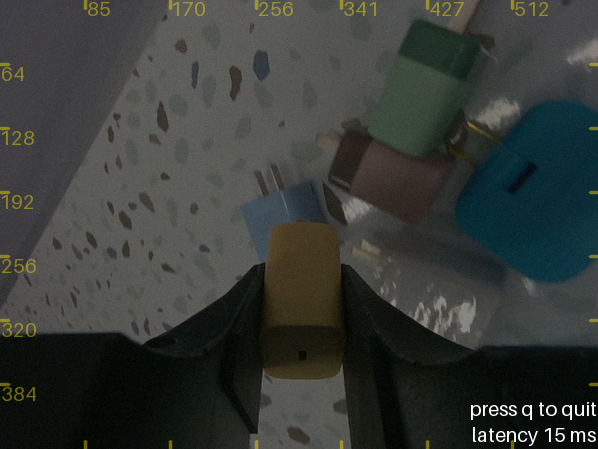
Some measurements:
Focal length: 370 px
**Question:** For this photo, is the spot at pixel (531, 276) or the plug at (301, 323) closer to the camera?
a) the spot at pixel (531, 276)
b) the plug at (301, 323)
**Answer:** b)

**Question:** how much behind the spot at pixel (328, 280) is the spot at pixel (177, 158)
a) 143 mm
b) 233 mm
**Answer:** a)

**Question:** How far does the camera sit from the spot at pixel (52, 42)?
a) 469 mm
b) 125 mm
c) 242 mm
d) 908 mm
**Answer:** c)

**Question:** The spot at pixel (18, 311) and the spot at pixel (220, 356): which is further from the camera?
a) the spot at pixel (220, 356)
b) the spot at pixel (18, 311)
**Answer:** b)

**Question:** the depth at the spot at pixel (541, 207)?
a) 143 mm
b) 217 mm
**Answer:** a)

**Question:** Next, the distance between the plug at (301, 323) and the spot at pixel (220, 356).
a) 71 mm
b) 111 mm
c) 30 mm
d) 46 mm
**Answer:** d)

